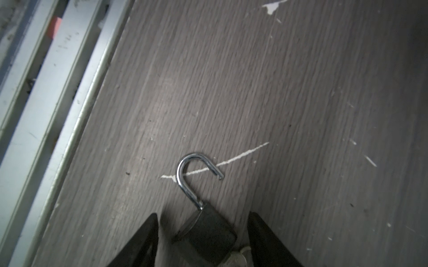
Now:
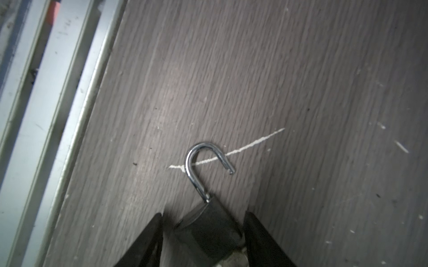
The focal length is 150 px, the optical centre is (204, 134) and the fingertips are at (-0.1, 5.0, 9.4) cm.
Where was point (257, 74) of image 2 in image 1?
[245, 92]
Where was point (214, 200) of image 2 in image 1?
[207, 206]
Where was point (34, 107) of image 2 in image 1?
[28, 116]
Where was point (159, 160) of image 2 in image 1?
[151, 170]
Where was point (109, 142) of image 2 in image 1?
[103, 152]
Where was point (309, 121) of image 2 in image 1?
[290, 136]
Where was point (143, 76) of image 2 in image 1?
[138, 90]
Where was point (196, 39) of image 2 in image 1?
[189, 58]
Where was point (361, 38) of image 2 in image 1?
[334, 65]
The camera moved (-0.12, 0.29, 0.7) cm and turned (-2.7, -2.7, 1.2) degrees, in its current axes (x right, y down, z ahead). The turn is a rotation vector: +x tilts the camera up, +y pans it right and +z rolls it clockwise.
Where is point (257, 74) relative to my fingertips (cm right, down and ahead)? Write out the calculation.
In image 1: (245, 92)
Lens distortion: small
With the camera's turn undone = (245, 92) rotated by (2.7, 2.7, -1.2) degrees = (252, 83)
Parallax in y = 83 − 74 = 9 px, too small to triangulate
Depth by eye ≈ 10.0 cm
Right of the camera ≈ 3.5 cm
Down from the camera ≈ -3.8 cm
From the fingertips = (right, down, depth) − fingertips = (3.5, -3.8, 10.0) − (-0.1, 5.0, 9.4) = (3.6, -8.8, 0.6) cm
Between the fingers? no
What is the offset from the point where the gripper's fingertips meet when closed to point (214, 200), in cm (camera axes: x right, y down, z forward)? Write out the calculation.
In image 1: (207, 206)
Lens distortion: small
With the camera's turn undone = (207, 206) rotated by (2.7, 2.7, -1.2) degrees = (215, 197)
Parallax in y = 197 − 200 = -3 px, too small to triangulate
Depth by eye ≈ 9.1 cm
Right of the camera ≈ 0.6 cm
Down from the camera ≈ 3.7 cm
From the fingertips = (right, down, depth) − fingertips = (0.6, 3.7, 9.1) − (-0.1, 5.0, 9.4) = (0.7, -1.3, -0.3) cm
Between the fingers? maybe
